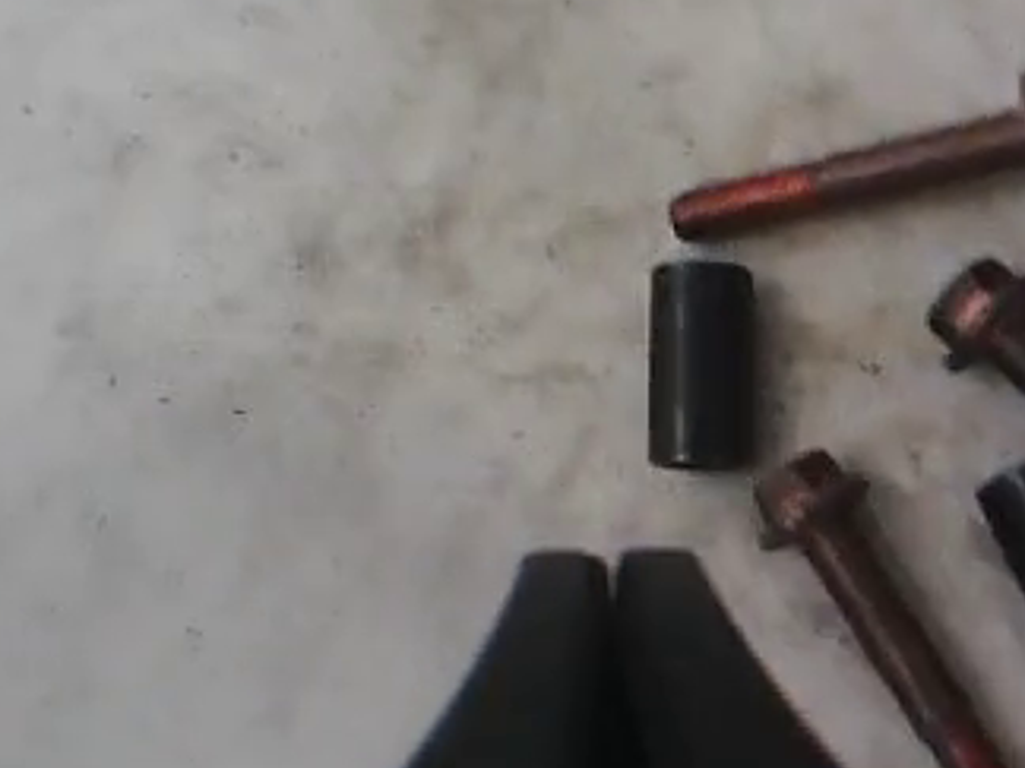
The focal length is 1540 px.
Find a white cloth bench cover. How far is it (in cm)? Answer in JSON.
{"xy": [74, 20], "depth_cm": 34.8}
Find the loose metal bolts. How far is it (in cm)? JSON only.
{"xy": [893, 165], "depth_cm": 25.5}
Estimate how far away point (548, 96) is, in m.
0.295
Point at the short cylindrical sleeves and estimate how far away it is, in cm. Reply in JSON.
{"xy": [700, 361], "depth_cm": 25.5}
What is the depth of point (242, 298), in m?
0.313
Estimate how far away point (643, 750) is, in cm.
9.2
